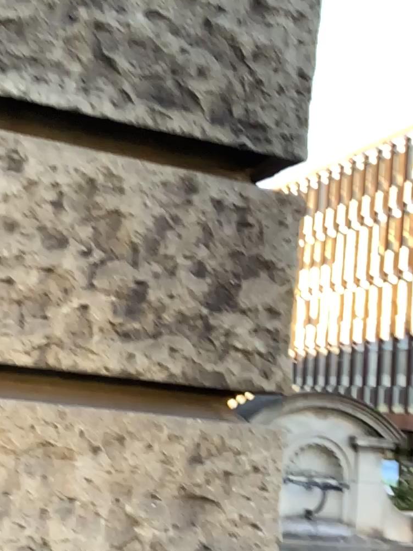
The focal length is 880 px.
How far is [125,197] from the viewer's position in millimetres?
1755

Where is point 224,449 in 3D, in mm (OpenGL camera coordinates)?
(36, -348, -1767)

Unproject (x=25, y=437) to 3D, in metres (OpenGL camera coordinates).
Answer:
(-0.33, -0.30, -1.61)

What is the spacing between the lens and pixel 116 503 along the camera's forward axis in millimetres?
1670

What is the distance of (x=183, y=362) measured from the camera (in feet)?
5.75

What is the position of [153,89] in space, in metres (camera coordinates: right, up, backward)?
(-0.11, 0.38, -1.81)

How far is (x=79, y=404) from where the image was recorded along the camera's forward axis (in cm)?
168

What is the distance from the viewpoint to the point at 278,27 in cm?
197

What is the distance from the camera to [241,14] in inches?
75.9

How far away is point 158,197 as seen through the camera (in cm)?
179

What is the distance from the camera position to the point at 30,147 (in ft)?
5.54

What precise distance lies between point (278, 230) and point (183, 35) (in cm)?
45

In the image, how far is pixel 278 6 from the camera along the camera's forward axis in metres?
1.97

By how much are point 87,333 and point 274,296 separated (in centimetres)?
42
